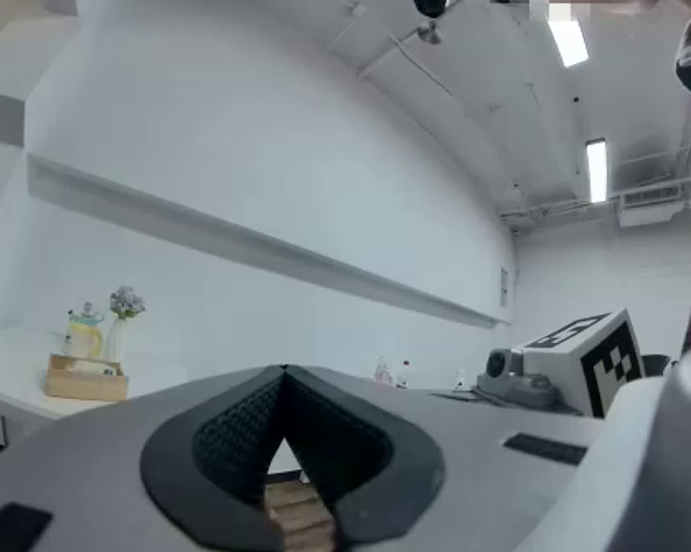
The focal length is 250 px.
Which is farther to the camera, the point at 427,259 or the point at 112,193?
the point at 427,259

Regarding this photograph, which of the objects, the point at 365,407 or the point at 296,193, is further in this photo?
the point at 296,193

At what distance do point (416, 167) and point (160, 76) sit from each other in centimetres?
207.6

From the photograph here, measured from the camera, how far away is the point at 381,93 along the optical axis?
6.409ft

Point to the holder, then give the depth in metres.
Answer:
(88,381), 0.418 metres

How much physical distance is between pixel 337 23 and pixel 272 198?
1.496 m

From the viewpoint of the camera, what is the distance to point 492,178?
121.18 inches

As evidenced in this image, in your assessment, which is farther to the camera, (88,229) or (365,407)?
(88,229)

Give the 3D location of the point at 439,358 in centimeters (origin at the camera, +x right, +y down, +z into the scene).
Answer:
(97.2, 84.1, 255.0)

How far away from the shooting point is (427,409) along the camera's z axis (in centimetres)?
7.5

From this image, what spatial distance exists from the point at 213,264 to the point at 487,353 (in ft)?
12.617

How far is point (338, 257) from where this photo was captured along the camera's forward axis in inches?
57.94

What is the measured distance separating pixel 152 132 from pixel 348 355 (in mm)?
1737

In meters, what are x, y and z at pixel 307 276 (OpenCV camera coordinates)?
(-0.227, 0.002, 1.507)

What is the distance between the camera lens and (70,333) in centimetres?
55.1

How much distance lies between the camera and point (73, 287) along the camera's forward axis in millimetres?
670

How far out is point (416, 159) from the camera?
218.9 centimetres

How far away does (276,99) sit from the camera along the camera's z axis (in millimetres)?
1214
